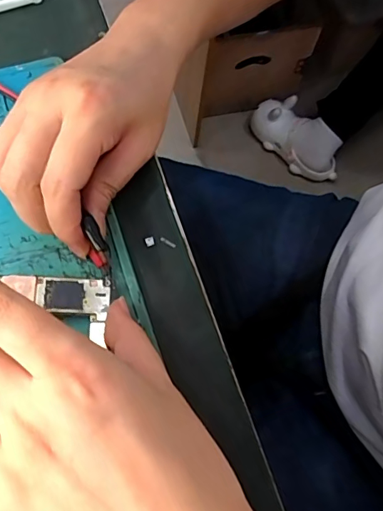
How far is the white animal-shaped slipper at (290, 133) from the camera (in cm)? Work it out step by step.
Opposite edges: (258, 106), (336, 177)
Real span across the view ≈ 26.7 cm
Apparent span = √((336 − 258)² + (177 − 106)²) = 105 px
Focal length ≈ 470 px
Depth = focal length × real span ÷ apparent span = 470 × 26.7 ÷ 105 = 119.5 cm
